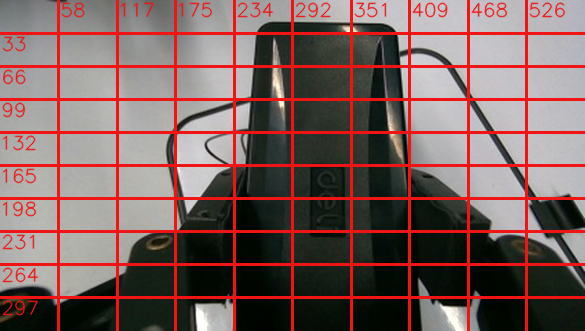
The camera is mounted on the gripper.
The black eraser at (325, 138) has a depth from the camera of 3.3 inches.
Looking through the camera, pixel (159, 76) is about 6.8 inches away.
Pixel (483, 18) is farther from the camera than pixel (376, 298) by 4.4 inches.
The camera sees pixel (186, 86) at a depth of 6.7 inches.
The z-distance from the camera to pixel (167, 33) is 7.2 inches.
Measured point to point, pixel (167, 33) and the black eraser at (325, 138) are 5.9 inches apart.
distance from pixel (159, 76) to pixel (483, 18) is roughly 7.8 inches
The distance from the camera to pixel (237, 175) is 3.4 inches.
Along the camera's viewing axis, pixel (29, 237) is 5.6 inches out.
